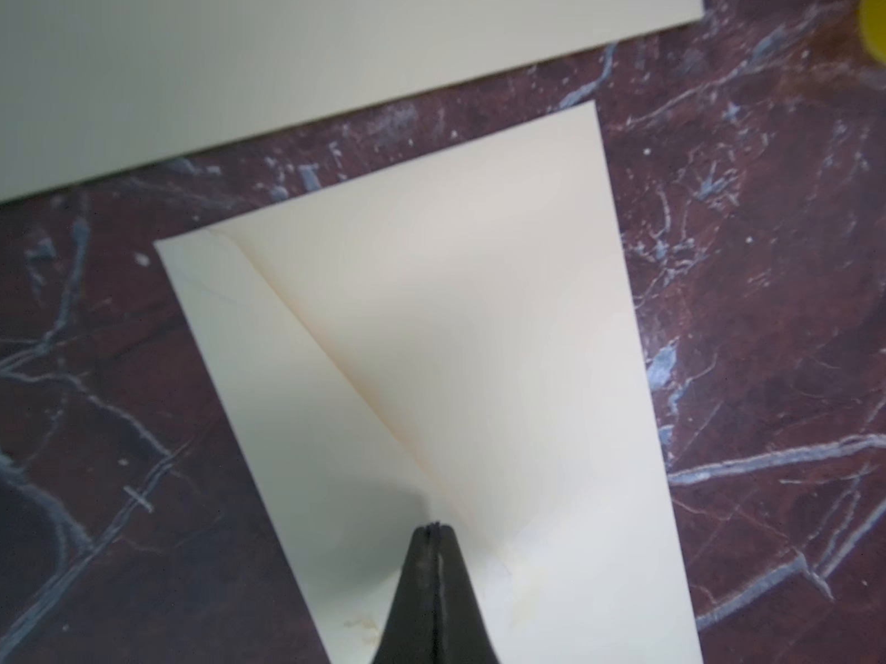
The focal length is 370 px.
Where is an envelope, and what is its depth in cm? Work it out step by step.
Position in the image: (412, 320)
Opposite edges: (266, 505), (646, 382)
Size in the image = √((646 - 266)² + (505 - 382)²) = 399 px
Real size ≈ 11.1 cm
Distance from the camera = focal length · real size / size in the image = 370 · 11.1 / 399 = 10.3 cm
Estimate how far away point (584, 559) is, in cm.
11.4
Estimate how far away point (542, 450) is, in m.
0.106
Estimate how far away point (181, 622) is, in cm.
10.5
